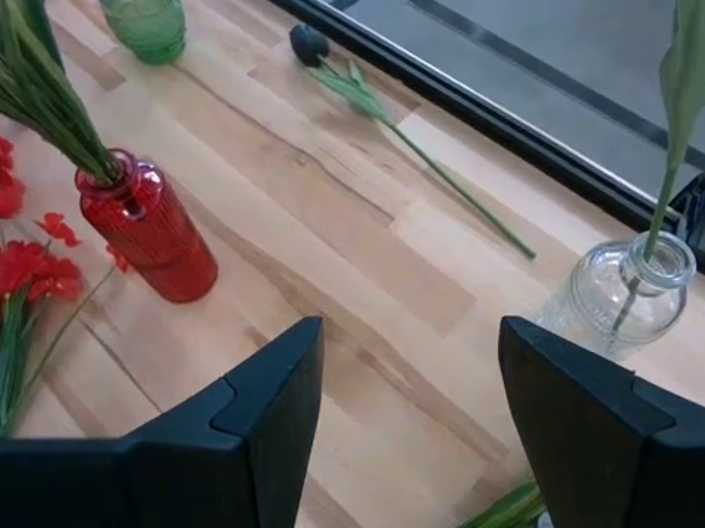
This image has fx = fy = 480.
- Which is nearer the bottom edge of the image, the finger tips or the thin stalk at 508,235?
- The finger tips.
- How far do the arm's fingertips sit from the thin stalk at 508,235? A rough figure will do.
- Roughly 30 cm.
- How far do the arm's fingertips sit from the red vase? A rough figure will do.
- Roughly 24 cm.
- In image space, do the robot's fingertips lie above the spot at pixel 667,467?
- Yes.
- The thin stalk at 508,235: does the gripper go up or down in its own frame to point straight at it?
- Down.
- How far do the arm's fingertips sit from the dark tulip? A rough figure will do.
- Roughly 43 cm.
